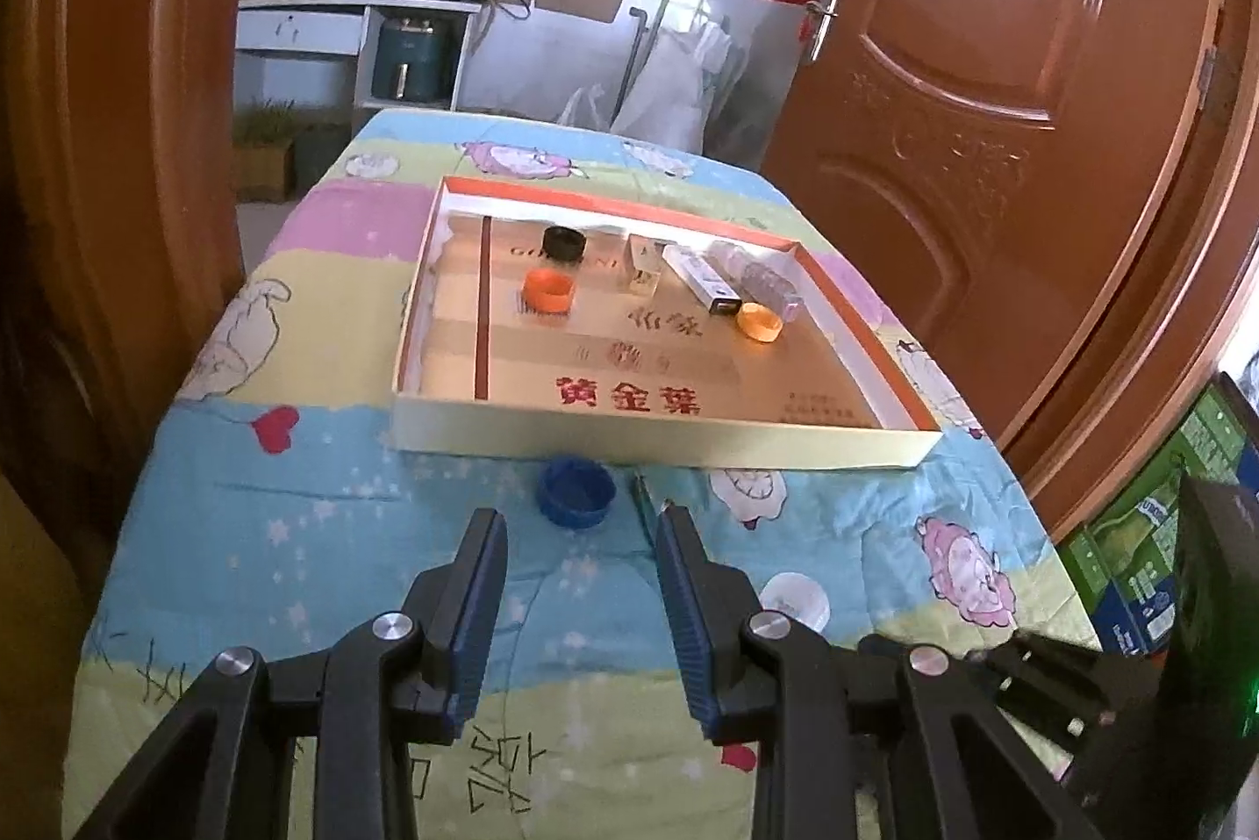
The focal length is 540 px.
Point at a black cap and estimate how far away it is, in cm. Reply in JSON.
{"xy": [563, 243], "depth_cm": 35.8}
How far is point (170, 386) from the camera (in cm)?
20.1
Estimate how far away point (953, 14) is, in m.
0.550
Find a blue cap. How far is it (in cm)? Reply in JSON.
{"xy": [573, 489], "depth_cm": 21.5}
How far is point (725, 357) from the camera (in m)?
0.319
